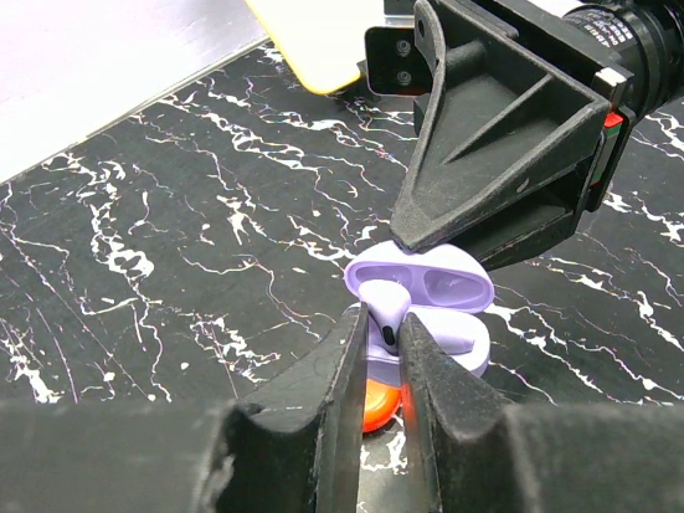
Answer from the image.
**Question:** For this frame, decide whether the end effector is aligned with the lavender charging case at (451, 287) to within 4 cm.
A) No
B) Yes
**Answer:** B

**Question:** what is distance of the lavender charging case at (451, 287) to the camera
A) 15.6 cm
B) 30.7 cm
C) 21.9 cm
**Answer:** A

